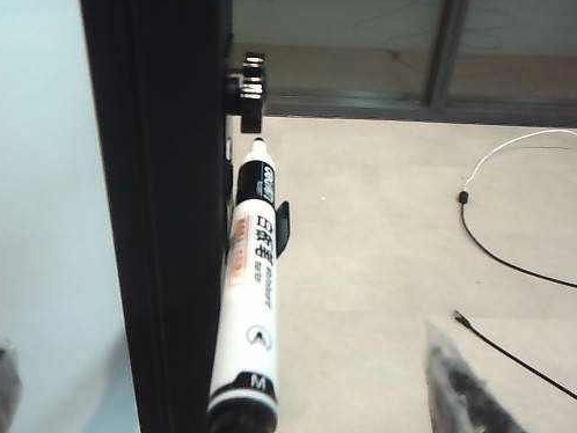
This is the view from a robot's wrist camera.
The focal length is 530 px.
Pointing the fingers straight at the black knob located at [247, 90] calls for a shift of 0.2 cm to the right and 2.3 cm up.
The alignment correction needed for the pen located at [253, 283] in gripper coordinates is 0.4 cm to the right and 2.4 cm down.
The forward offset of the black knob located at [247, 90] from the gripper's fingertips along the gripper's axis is 6.6 cm.
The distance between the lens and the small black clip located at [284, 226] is 17.9 cm.
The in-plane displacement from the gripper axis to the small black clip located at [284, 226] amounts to 1.3 cm to the right and 3.3 cm down.
